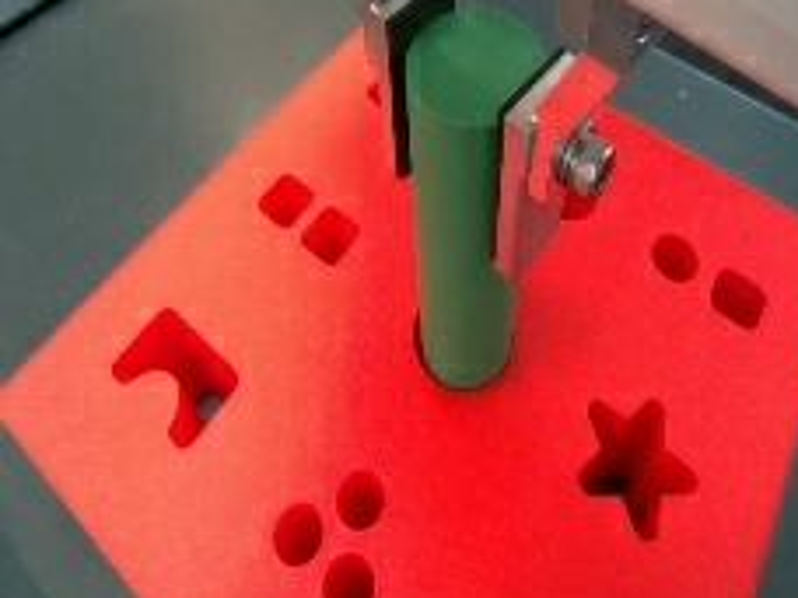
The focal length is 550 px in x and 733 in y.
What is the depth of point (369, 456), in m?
0.176
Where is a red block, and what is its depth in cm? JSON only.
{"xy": [341, 543], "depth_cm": 16.4}
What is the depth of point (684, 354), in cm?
19.3
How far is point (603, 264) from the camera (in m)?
0.210
